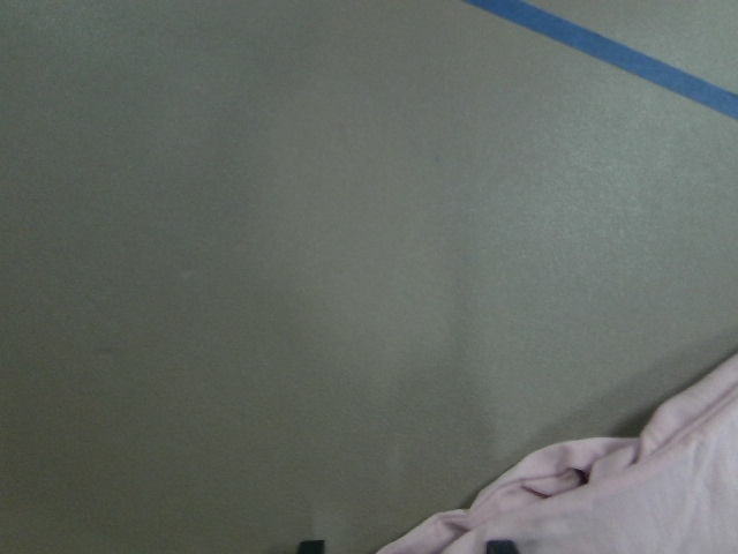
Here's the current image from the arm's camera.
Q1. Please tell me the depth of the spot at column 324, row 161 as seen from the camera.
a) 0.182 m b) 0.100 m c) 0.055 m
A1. a)

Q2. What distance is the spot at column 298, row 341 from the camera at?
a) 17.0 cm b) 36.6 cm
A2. a)

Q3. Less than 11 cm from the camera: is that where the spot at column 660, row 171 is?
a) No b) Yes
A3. a)

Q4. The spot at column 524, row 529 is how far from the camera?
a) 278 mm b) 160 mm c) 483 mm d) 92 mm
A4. b)

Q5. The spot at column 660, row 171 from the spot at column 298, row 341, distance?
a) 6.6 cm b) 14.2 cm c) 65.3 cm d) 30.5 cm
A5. b)

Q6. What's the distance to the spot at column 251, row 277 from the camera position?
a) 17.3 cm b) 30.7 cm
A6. a)

